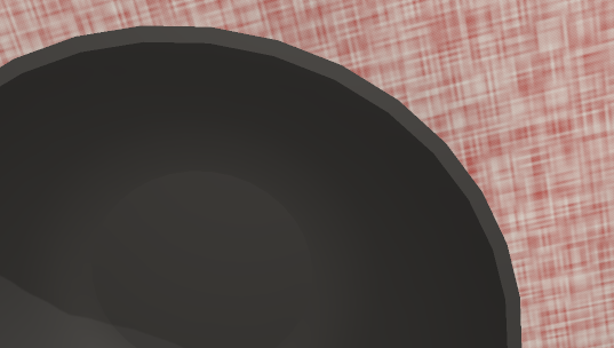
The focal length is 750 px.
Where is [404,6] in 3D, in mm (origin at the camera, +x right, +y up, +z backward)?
(23, 40, -184)

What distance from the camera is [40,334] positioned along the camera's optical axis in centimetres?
19.8

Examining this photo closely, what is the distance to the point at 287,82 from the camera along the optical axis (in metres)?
0.16

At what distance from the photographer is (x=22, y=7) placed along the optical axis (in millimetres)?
180

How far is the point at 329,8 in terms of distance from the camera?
0.18m

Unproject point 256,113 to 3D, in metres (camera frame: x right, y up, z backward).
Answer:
(-0.012, 0.014, -0.176)

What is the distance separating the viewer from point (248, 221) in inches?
7.73

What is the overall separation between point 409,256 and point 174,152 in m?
0.06

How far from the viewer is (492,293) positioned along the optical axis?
0.534 ft

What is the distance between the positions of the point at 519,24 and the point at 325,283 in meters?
0.08

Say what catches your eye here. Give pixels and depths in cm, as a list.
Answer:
- bowl [184,276]: 20.1 cm

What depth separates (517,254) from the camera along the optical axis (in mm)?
207

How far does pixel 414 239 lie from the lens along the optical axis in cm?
18.1
